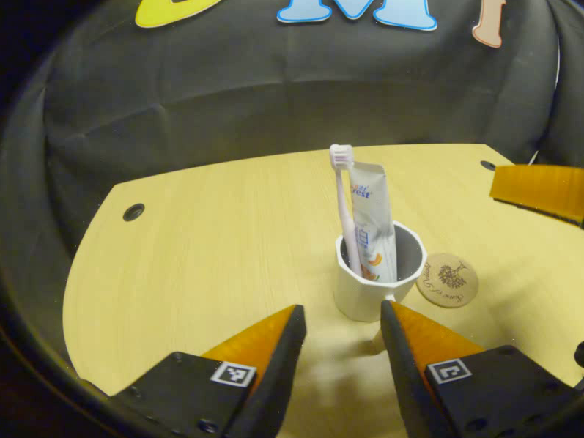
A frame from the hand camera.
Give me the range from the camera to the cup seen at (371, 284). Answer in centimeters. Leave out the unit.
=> 15.9
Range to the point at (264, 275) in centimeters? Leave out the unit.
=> 27.9
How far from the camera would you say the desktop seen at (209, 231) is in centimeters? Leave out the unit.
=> 33.9
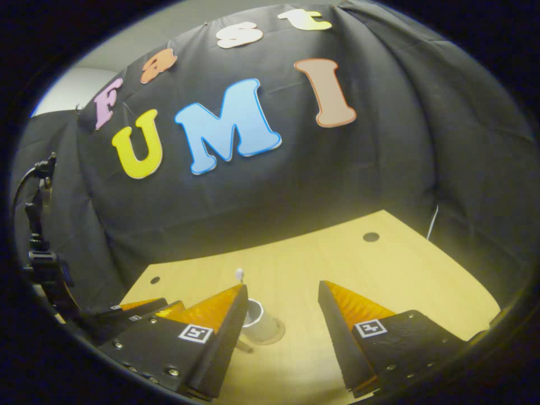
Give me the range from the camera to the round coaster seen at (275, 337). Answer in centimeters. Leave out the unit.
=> 26.9
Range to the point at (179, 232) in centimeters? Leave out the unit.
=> 73.1
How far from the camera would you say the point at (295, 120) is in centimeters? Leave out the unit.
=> 52.7
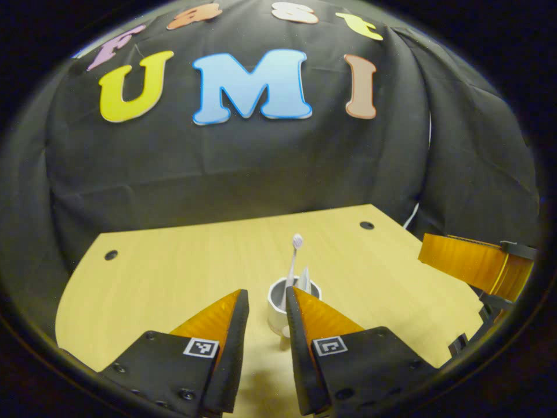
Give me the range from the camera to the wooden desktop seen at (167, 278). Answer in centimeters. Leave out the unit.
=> 33.0
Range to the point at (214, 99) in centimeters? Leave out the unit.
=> 43.2
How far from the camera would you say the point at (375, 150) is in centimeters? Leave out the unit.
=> 60.6
